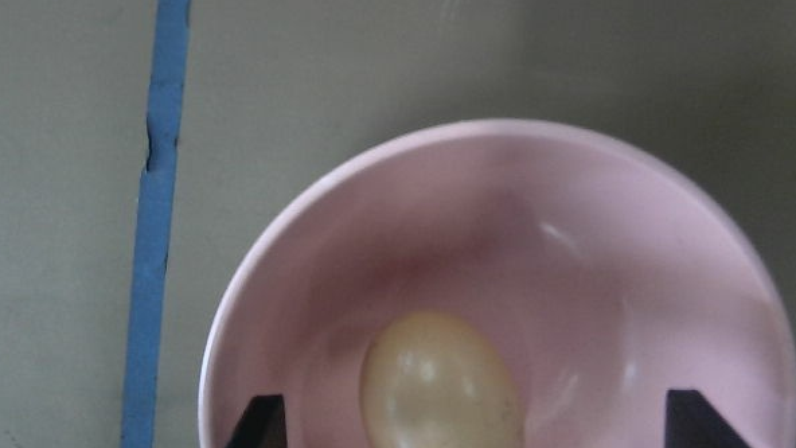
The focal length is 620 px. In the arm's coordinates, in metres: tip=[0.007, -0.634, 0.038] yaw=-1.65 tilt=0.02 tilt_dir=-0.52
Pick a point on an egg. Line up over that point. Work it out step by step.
Egg: pixel (440, 400)
Where the gripper would land: (468, 398)
Gap right in the image ≈ -0.007 m
Gap up in the image ≈ 0.000 m
Image right, in the arm's axes = (cos(yaw), sin(yaw)) = (cos(-1.65), sin(-1.65)) = (-0.079, -0.997)
Image up, in the arm's axes = (-sin(yaw), cos(yaw)) = (0.997, -0.079)
Move = gap right × image right + gap up × image up = -0.007 × (-0.079, -0.997) + 0.000 × (0.997, -0.079) = (0.001, 0.007) m
Target = tip + move = (0.007, -0.634) + (0.001, 0.007) = (0.008, -0.627) m
Distance to move = √(0.001² + 0.007²) = 0.007 m
Lined up before the move (within 0.02 m)? 0.007 < 0.02, so yes
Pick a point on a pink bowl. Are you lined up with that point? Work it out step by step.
Pink bowl: pixel (616, 289)
Where the gripper would land: (468, 398)
Gap right in the image ≈ 0.045 m
Gap up in the image ≈ 0.025 m
Image right, in the arm's axes = (cos(yaw), sin(yaw)) = (cos(-1.65), sin(-1.65)) = (-0.079, -0.997)
Image up, in the arm's axes = (-sin(yaw), cos(yaw)) = (0.997, -0.079)
Move = gap right × image right + gap up × image up = 0.045 × (-0.079, -0.997) + 0.025 × (0.997, -0.079) = (0.021, -0.047) m
Target = tip + move = (0.007, -0.634) + (0.021, -0.047) = (0.028, -0.681) m
Distance to move = √(0.021² + (-0.047)²) = 0.051 m
Lined up (within 0.02 m)? 0.051 ≥ 0.02, so no
